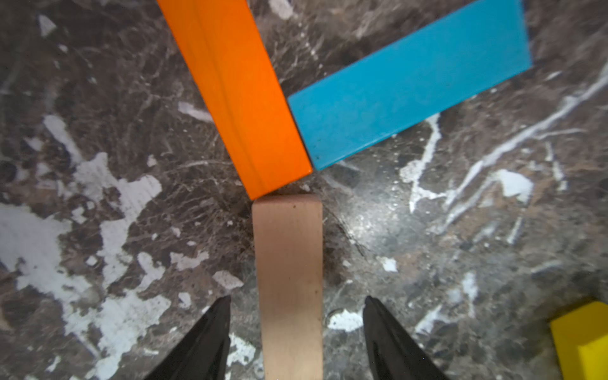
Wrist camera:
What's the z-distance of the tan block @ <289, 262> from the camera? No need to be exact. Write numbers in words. Nine centimetres.
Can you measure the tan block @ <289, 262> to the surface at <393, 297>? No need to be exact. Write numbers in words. Six centimetres.
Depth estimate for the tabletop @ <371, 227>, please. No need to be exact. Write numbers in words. Eleven centimetres.
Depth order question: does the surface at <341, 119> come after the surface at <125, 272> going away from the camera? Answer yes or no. No.
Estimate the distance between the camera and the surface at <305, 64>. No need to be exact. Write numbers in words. Nine centimetres.
